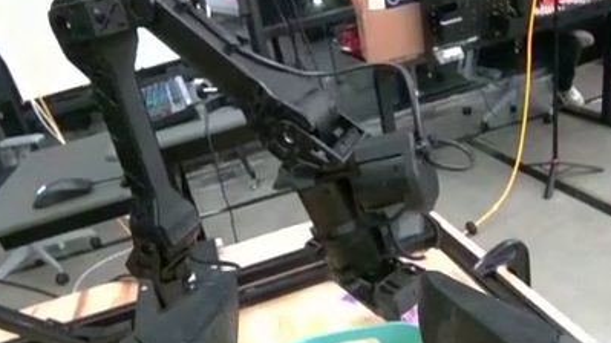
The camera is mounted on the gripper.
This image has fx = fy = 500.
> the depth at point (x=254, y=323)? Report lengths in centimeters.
About 62.5 cm from the camera.
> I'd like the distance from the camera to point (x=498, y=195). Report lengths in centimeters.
It's about 256.1 cm away.
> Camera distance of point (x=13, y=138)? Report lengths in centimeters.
Maybe 287.3 cm.
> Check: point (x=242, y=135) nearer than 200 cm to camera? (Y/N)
Y
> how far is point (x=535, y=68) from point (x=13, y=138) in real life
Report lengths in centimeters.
Close to 300.1 cm.
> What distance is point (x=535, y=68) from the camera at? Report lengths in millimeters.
Roughly 2748 mm.
